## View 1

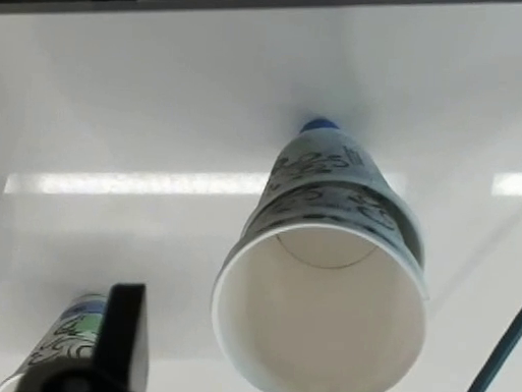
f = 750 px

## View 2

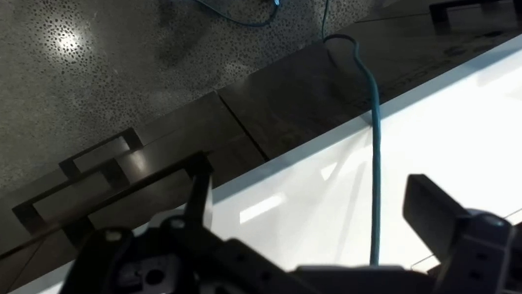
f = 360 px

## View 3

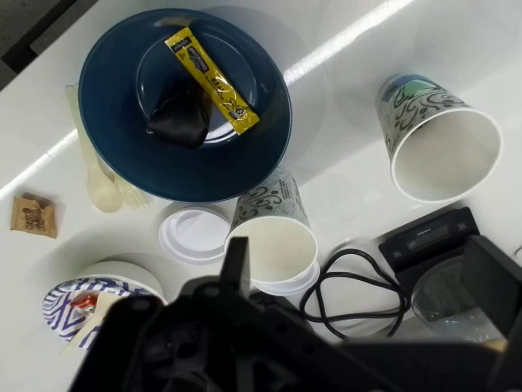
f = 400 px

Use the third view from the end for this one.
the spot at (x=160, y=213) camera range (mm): 531
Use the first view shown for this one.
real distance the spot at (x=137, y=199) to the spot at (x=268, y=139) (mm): 103
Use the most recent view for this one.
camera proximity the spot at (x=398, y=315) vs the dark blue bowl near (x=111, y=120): dark blue bowl near (x=111, y=120)
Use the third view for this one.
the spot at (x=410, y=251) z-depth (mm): 500
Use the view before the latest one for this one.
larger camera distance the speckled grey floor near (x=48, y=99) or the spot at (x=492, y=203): speckled grey floor near (x=48, y=99)
